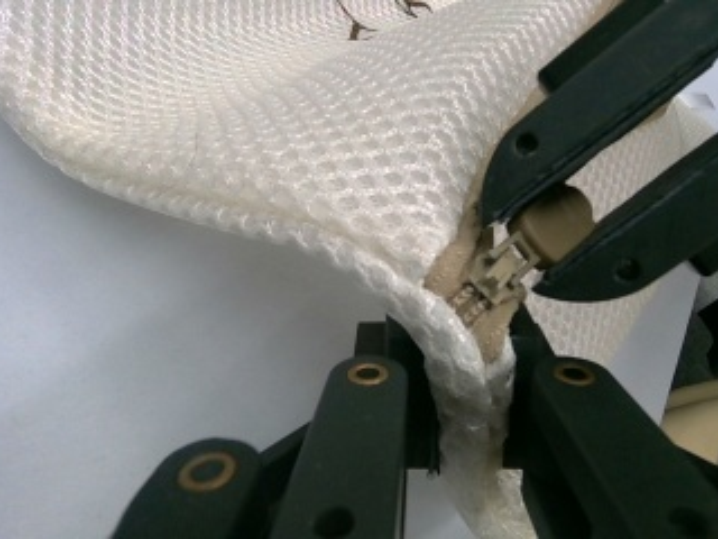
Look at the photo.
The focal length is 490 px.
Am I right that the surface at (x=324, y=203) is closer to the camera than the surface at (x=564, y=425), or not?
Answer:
No
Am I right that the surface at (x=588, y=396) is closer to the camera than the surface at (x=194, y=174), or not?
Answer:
Yes
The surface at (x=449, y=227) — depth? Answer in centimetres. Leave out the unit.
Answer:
8.1
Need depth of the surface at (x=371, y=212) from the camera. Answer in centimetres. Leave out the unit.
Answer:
8.0
